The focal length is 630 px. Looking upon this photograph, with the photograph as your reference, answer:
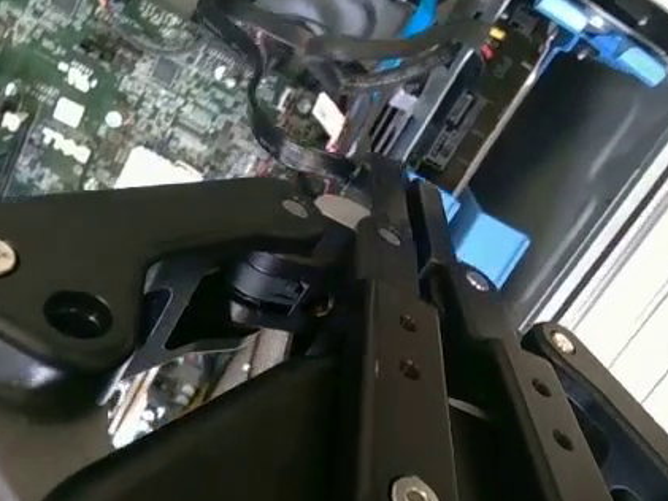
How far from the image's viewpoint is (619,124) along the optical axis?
0.779 ft

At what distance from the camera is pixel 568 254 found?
0.225 metres

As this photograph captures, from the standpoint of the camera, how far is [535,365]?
0.322 feet

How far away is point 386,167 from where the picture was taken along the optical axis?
156mm

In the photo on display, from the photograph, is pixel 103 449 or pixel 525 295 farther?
pixel 525 295

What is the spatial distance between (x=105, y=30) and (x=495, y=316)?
0.973 feet

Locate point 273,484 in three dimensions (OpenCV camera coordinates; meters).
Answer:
(-0.007, 0.026, 0.070)

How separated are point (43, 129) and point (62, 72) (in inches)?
1.36

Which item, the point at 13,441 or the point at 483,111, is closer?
the point at 13,441

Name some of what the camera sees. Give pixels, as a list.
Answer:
- black disk wire (357, 49)

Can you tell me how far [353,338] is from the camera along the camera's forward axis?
9.1 cm

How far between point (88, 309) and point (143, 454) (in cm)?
1.9

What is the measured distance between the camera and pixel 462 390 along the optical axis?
0.104 meters

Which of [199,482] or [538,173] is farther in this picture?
[538,173]

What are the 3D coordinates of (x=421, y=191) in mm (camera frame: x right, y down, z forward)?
(22, -15, 154)

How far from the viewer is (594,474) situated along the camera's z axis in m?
0.080

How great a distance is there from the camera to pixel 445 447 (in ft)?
0.246
